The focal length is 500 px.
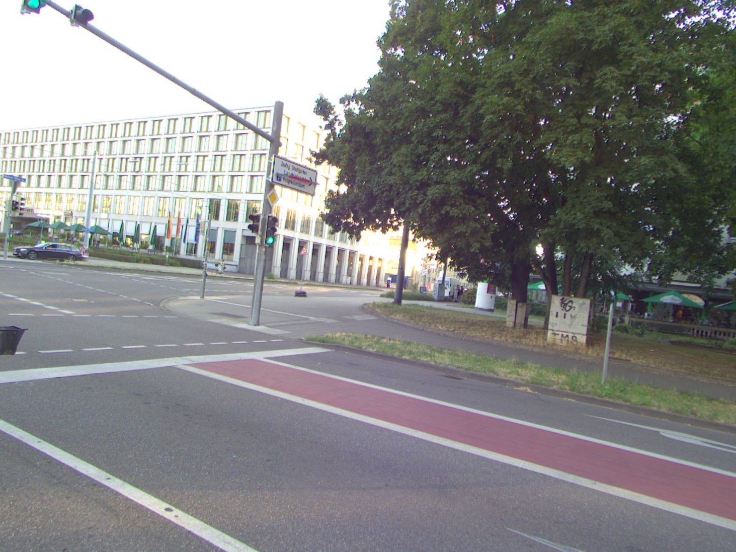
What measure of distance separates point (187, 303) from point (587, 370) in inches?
542

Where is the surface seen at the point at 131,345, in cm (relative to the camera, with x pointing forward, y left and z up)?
(865, 423, -120)

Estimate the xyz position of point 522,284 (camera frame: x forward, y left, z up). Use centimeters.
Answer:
(2171, -660, -36)

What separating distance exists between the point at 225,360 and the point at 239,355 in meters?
0.69

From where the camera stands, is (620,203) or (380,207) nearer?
(620,203)

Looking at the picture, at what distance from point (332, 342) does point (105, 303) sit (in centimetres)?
790

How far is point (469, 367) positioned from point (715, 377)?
23.7 feet

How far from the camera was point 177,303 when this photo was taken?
18103 millimetres

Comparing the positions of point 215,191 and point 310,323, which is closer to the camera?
point 310,323

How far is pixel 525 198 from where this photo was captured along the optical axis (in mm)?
14550

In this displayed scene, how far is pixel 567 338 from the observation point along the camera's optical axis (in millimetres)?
16009

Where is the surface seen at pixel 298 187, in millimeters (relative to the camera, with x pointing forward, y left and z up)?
(14969, 2120, 2566)

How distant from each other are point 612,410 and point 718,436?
151 centimetres

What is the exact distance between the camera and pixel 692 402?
9.99 metres

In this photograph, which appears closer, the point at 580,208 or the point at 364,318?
the point at 580,208

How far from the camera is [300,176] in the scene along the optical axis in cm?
1496

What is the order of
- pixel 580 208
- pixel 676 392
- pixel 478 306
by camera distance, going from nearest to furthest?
pixel 676 392, pixel 580 208, pixel 478 306

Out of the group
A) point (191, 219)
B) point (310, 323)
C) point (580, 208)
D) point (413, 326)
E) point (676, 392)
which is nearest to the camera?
point (676, 392)

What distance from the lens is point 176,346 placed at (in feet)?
30.2

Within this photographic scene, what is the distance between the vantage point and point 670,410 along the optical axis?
29.6 ft

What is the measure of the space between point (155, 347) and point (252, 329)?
5.16 m

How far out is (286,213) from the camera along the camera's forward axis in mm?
72239

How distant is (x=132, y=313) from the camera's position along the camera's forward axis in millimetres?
13871
